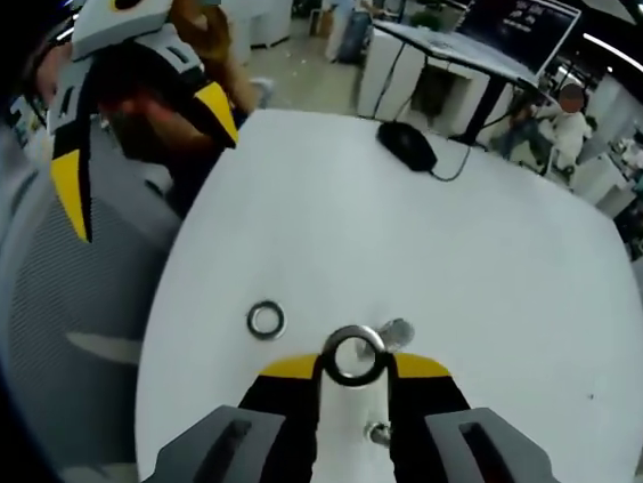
which is deeper the spot at pixel (404, 282) or the bolt @ (396, 332) the spot at pixel (404, 282)
Distance of the large washer @ (352, 356) from camera < 26 centimeters? Answer yes or no. yes
Along the camera's depth axis, how much farther is the spot at pixel (485, 161) than the spot at pixel (483, 214), in centimeters? 7.9 centimeters
Hey, which is nearer the camera, the spot at pixel (389, 204) or the spot at pixel (193, 94)? the spot at pixel (193, 94)
Where along the depth axis is the spot at pixel (260, 323), counting from the camera, in centimeters? 20.1 centimeters
What is the distance between the camera and the spot at pixel (348, 47), in centimeters? 277.9 centimeters
Using depth, how far is the bolt @ (396, 332) from the spot at pixel (404, 282), in centimeters? 10.0 centimeters
